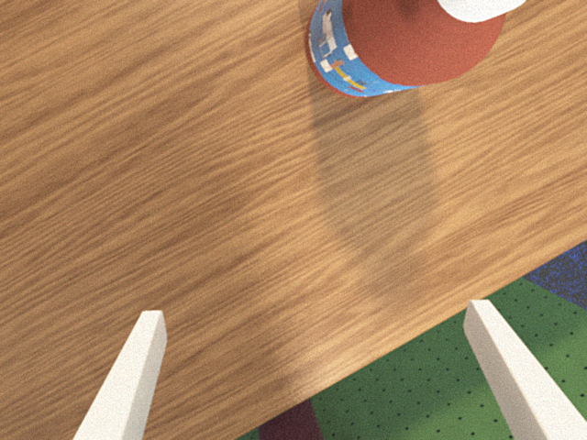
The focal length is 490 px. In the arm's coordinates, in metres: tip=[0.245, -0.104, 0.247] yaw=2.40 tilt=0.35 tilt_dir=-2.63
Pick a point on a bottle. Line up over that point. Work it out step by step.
Bottle: pixel (399, 41)
Spot straight below the gripper: (269, 224)
Offset right in the picture ≈ 0.039 m
Offset up in the picture ≈ 0.090 m
Picture right, in the arm's axes = (cos(yaw), sin(yaw)) = (cos(2.40), sin(2.40)) = (-0.737, 0.675)
Picture up, in the arm's axes = (-sin(yaw), cos(yaw)) = (-0.675, -0.737)
Move = offset right × picture right + offset up × picture up = 0.039 × (-0.737, 0.675) + 0.090 × (-0.675, -0.737) = (-0.089, -0.040) m
Target = tip + move = (0.245, -0.104) + (-0.089, -0.040) = (0.156, -0.144) m
Distance to move = √((-0.089)² + (-0.040)²) = 0.098 m
Lined up already (within 0.02 m)? 0.098 ≥ 0.02, so no
